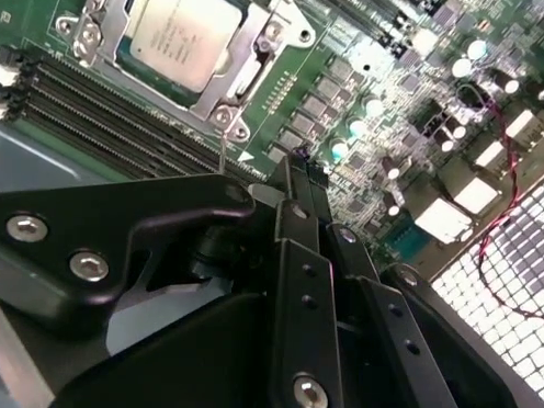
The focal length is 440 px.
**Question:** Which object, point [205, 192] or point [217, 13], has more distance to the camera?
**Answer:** Point [217, 13].

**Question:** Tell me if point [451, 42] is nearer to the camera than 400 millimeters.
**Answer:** Yes.

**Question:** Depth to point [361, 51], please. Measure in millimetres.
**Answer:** 198 millimeters.

